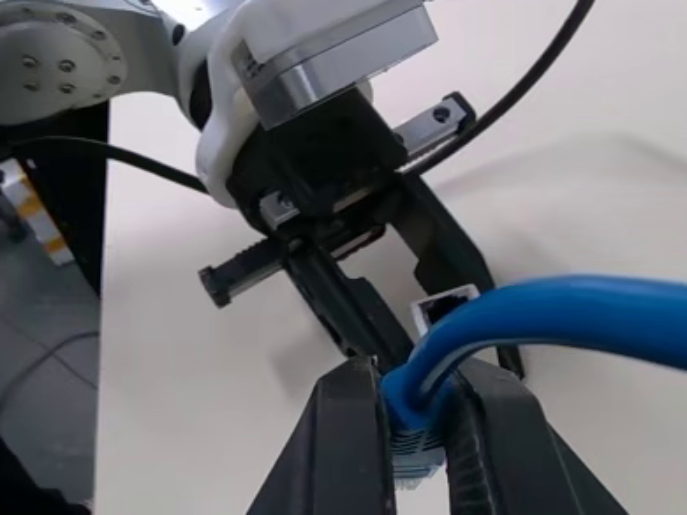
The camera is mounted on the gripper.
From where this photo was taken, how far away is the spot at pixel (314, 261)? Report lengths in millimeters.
Approx. 212 millimeters

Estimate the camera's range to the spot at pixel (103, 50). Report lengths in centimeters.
Approx. 24.1 centimeters

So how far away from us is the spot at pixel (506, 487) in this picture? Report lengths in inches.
Approx. 2.6 inches

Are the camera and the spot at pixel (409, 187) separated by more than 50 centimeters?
No

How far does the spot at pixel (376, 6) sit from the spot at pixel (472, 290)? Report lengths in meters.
Approx. 0.085 meters

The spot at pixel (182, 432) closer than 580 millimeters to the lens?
Yes

